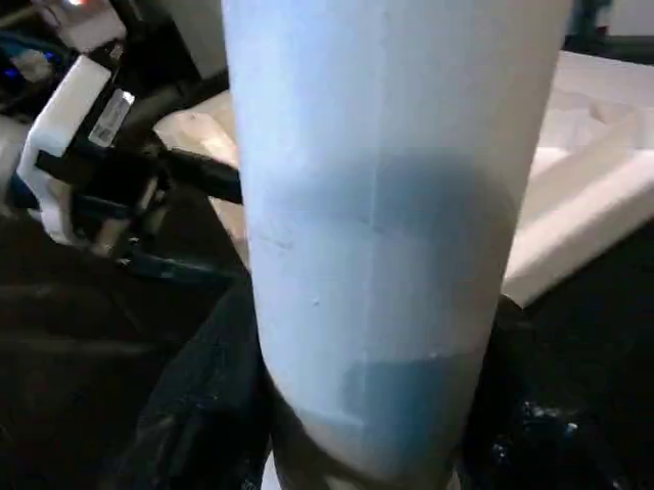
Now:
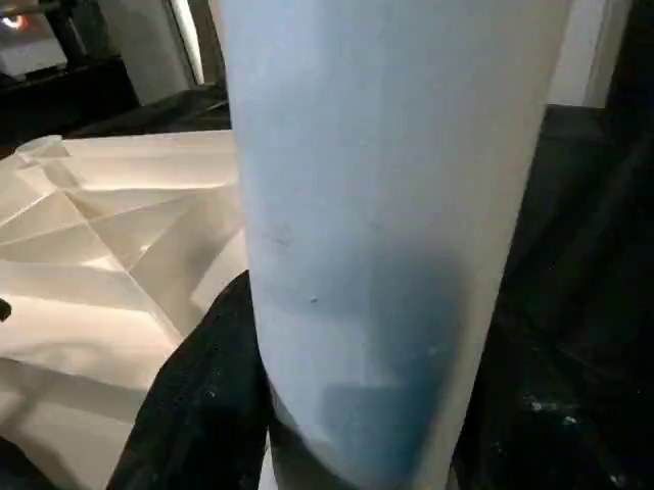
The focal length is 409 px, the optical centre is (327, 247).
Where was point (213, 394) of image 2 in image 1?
on the gripper
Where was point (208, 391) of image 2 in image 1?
on the gripper
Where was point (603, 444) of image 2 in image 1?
on the gripper
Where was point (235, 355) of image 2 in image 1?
on the gripper
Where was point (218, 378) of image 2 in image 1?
on the gripper
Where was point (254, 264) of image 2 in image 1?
on the gripper
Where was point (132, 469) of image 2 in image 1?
on the gripper
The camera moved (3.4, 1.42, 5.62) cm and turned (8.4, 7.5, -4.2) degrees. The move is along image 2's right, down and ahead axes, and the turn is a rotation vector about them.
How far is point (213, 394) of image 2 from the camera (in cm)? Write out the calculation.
Match in image 1: it moves with the camera, so can't triangulate
Estimated depth ~ 6.3 cm
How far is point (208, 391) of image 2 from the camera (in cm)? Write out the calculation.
Match in image 1: it moves with the camera, so can't triangulate
Estimated depth ~ 6.3 cm
